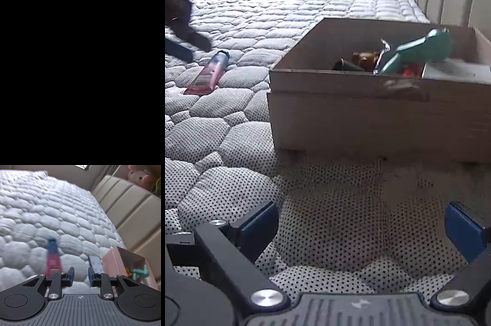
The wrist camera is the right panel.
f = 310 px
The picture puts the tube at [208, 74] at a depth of 39.0 centimeters.
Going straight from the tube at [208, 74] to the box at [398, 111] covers 28.3 centimeters.
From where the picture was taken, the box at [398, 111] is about 22.1 centimeters away.
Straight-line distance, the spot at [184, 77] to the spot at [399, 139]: 32.5 centimeters.
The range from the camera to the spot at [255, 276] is 6.9 centimeters.
